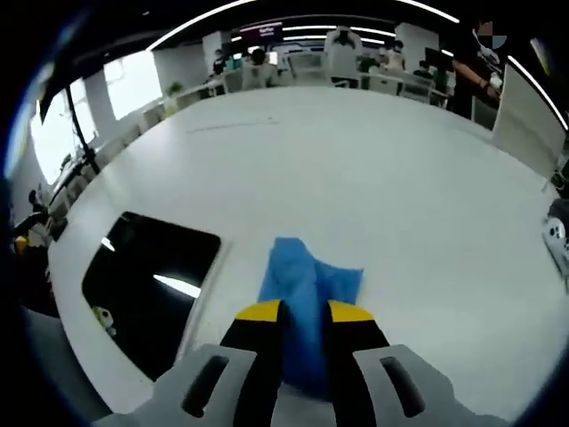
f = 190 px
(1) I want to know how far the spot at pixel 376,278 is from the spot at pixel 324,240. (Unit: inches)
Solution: 2 in
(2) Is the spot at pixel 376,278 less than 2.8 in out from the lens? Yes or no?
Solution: No
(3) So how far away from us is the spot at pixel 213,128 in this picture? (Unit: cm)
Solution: 42 cm
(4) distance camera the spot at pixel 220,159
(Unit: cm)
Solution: 29 cm
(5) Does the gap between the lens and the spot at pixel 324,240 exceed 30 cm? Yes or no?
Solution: No
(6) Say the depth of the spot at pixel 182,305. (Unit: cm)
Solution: 12 cm
